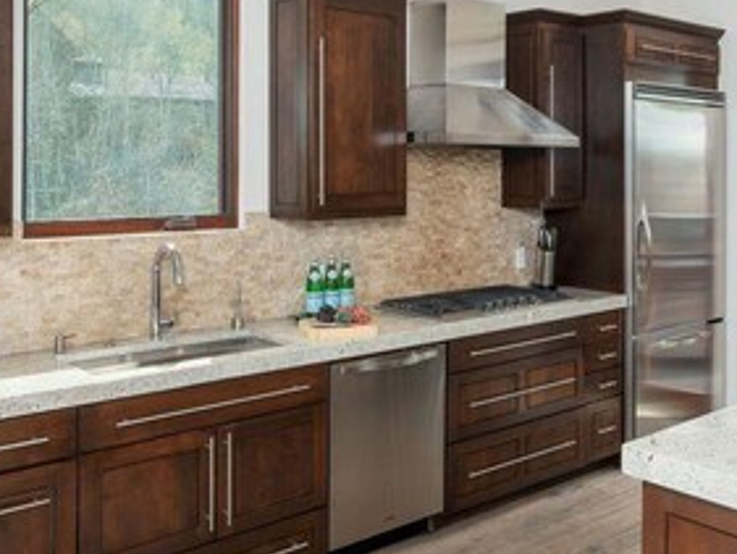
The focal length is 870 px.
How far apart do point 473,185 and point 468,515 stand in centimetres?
172

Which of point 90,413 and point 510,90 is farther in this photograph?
point 510,90

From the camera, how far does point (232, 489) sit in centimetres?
347

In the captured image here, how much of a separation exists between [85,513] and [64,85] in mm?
1627

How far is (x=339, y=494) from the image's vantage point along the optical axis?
3.75m

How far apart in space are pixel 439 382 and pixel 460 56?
1652 millimetres

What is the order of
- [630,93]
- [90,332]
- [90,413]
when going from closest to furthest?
[90,413] < [90,332] < [630,93]

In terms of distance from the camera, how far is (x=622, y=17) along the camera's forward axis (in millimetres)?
4438

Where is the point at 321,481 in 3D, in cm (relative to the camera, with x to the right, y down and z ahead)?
(-16, 80, 370)

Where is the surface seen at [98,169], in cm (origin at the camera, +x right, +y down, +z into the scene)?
(-106, -46, 381)

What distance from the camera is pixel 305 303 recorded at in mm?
4230

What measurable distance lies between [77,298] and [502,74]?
7.50 feet

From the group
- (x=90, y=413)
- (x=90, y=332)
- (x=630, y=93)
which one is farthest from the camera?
(x=630, y=93)

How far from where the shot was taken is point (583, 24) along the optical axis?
4705 millimetres

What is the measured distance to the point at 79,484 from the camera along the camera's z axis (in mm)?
3162

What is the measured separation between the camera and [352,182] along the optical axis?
404 cm

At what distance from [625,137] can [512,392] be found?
148cm

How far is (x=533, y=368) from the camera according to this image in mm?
4313

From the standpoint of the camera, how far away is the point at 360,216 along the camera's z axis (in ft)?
13.4

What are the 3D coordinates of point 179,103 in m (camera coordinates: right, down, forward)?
(-0.80, -0.77, 3.98)

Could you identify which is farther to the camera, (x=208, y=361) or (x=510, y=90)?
(x=510, y=90)

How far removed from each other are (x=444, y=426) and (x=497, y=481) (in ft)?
1.54

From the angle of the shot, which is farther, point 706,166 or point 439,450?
point 706,166
